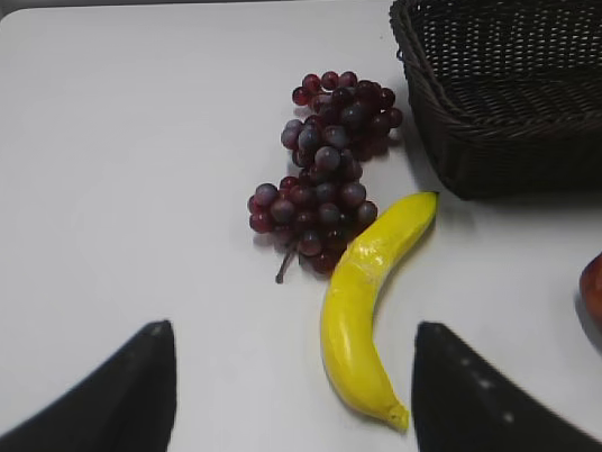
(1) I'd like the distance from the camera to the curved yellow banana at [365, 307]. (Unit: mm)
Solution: 355
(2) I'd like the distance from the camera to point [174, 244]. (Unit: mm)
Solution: 425
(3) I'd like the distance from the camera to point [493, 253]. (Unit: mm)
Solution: 423
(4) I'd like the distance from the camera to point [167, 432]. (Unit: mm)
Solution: 114
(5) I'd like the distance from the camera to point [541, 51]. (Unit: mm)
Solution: 512
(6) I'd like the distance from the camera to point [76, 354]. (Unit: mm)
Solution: 364
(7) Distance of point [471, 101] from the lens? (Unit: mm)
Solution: 510
